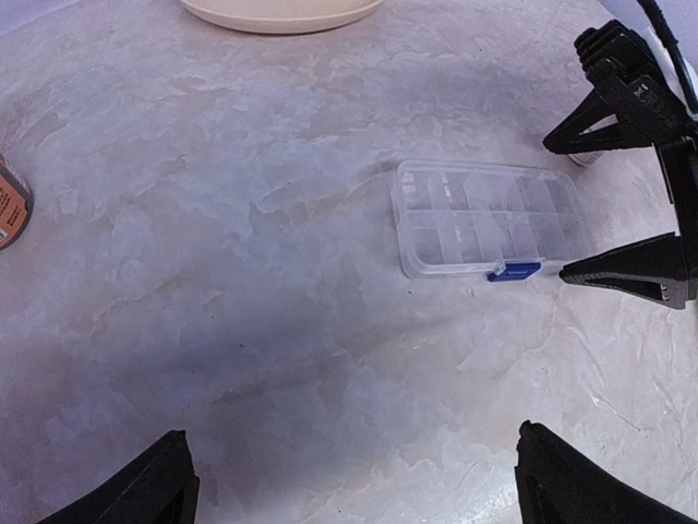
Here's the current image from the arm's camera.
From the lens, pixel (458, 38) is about 30.3 cm away.
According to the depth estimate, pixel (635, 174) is 28.2 cm from the camera.
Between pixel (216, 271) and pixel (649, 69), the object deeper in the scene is pixel (216, 271).
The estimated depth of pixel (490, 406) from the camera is 18.5 cm.
